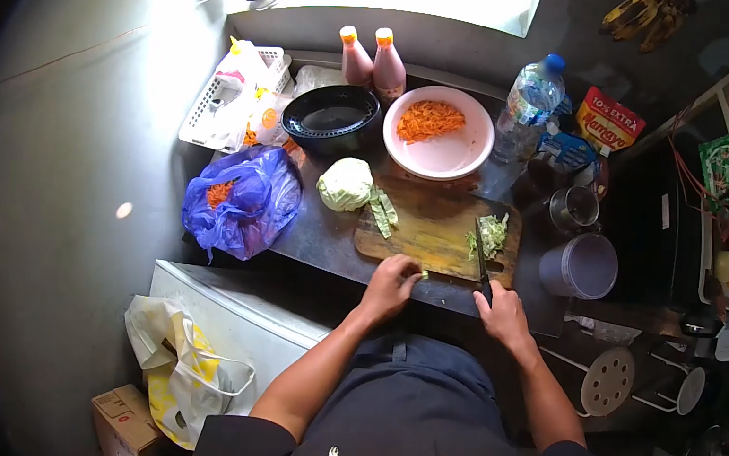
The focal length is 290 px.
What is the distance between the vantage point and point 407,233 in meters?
0.599

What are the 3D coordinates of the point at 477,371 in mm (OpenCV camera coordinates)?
(205, 271, 465)

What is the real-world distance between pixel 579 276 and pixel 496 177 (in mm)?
443

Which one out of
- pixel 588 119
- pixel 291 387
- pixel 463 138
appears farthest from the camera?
pixel 463 138

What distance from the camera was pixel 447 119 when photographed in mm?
612

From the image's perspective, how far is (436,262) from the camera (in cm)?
57.7

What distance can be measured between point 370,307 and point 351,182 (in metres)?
0.249

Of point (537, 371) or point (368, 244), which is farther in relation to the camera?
point (368, 244)

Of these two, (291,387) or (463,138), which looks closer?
(291,387)

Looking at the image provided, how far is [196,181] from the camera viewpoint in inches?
22.82

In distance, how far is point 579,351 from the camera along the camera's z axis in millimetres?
1234

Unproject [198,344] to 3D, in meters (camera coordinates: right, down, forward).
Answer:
(-0.372, 0.246, 0.523)

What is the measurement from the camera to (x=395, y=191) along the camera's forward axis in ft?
2.050

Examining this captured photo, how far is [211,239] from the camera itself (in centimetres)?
54.2

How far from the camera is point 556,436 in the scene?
290 mm

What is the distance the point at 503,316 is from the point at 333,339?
0.960 feet

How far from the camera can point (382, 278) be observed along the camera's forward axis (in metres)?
0.506

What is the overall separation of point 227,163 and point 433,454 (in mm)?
675

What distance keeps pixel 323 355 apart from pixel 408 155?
1.469ft

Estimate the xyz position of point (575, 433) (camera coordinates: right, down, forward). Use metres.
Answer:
(0.322, 0.333, 0.280)

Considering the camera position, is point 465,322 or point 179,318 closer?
point 179,318

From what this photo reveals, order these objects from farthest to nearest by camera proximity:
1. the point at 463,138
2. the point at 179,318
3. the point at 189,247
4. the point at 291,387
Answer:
the point at 189,247 → the point at 463,138 → the point at 179,318 → the point at 291,387

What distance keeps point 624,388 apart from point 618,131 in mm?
1088
